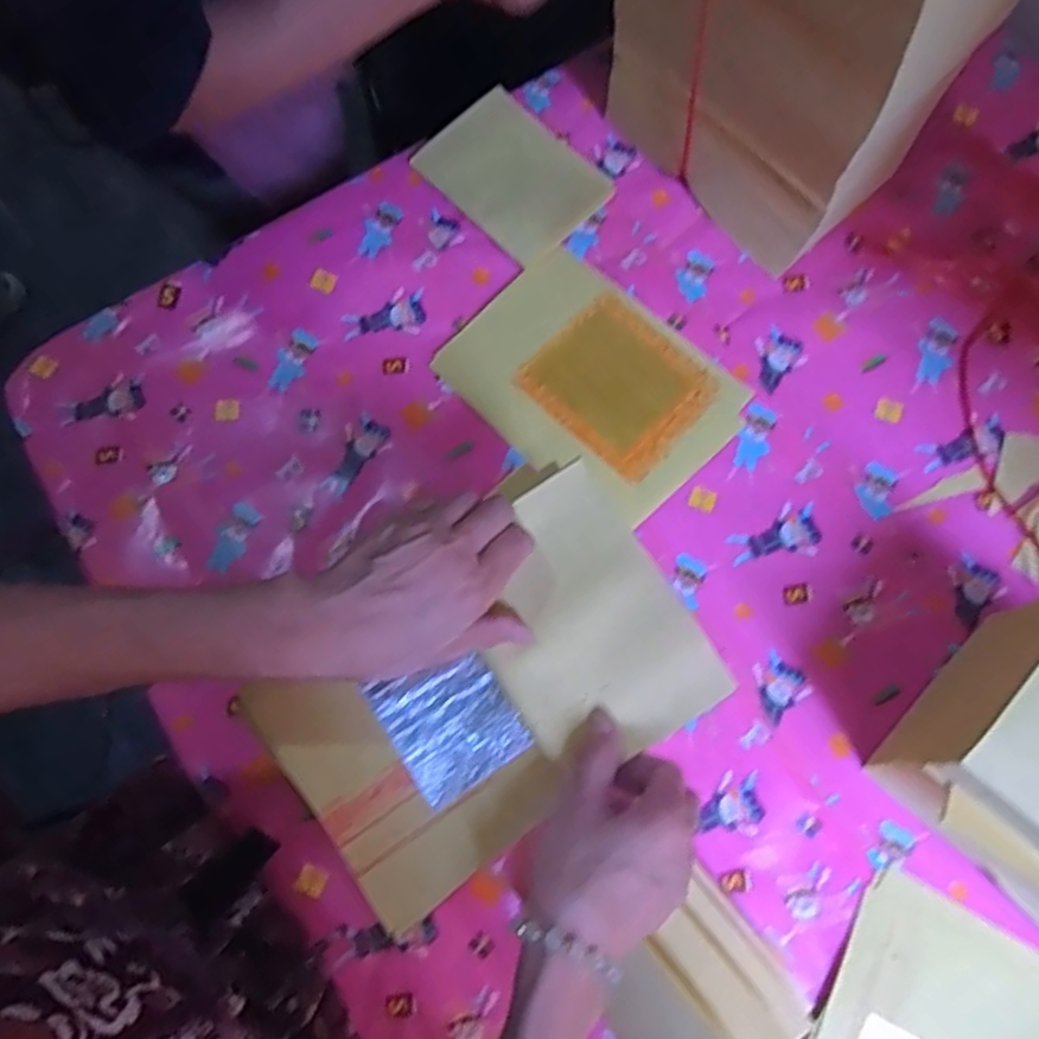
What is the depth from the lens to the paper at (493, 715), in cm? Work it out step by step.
Opposite edges: (307, 810), (651, 557)
Real span across the line of sight: about 24.3 cm
Span in the image = sqrt((651 - 307)^2 + (810 - 557)^2) = 427 px
Focal length: about 790 px
Distance = focal length * real span / span in the image = 790 * 24.3 / 427 = 45.0 cm
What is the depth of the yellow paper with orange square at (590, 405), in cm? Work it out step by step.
Opposite edges: (486, 305), (696, 472)
Real span across the line of sight: about 23.4 cm
Span in the image = sqrt((696 - 486)^2 + (472 - 305)^2) = 268 px
Distance = focal length * real span / span in the image = 790 * 23.4 / 268 = 69.0 cm
